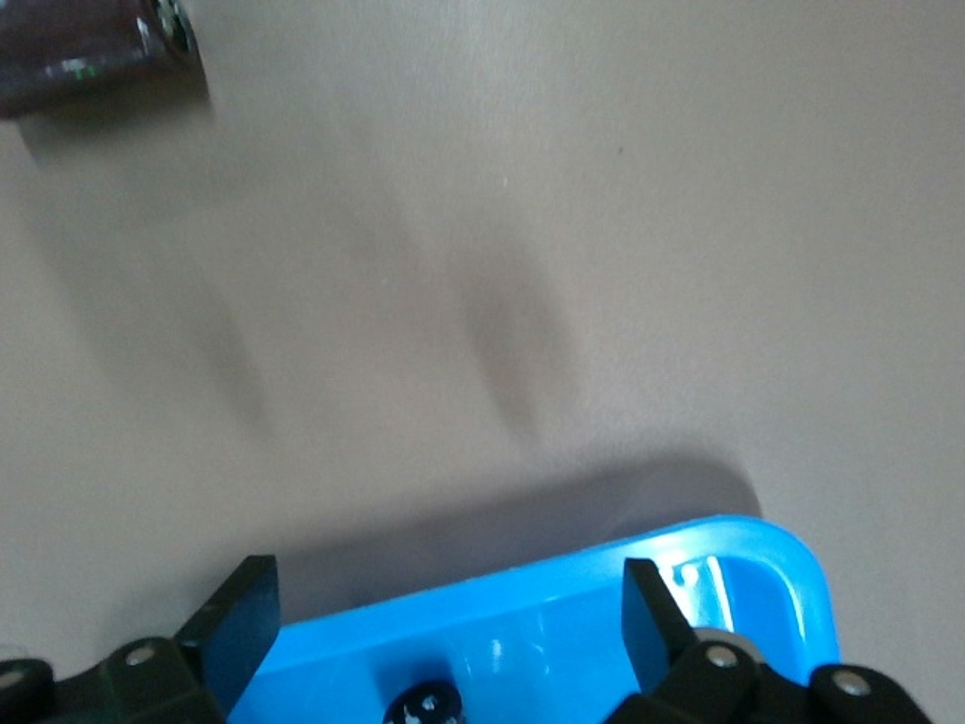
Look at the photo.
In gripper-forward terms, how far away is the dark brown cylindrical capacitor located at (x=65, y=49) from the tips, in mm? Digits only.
12
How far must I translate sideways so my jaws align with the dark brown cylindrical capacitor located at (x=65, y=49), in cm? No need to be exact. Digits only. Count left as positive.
11
